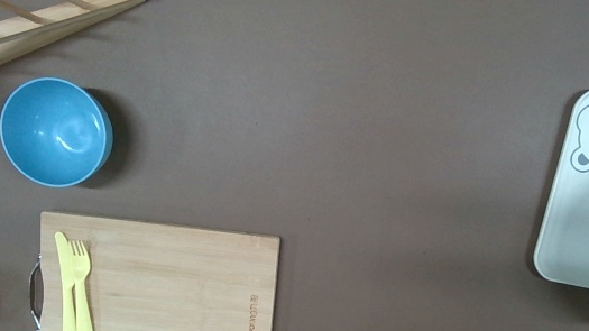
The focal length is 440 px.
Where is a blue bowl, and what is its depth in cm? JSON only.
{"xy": [56, 129], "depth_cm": 57.2}
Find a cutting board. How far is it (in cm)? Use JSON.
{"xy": [165, 283], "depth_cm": 60.4}
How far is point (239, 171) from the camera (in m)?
0.596
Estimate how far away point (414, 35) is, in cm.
57.1
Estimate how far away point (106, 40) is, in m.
0.575
